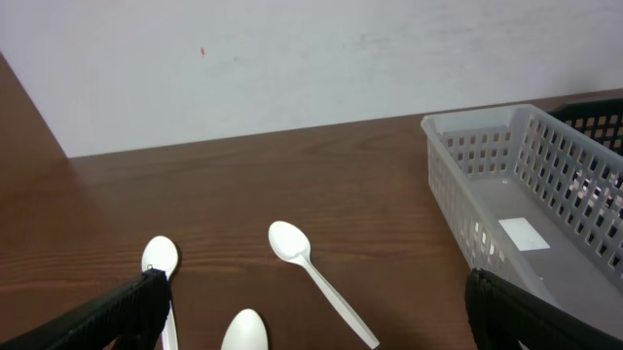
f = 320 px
If a left-to-right scan line sweeps across the photo, does it pass the gripper after or before the white plastic spoon near column 251, row 334?
After
Which half of the photo would a careless crop have to discard to lose the part of the black basket near column 594, row 117, left or right?
Right
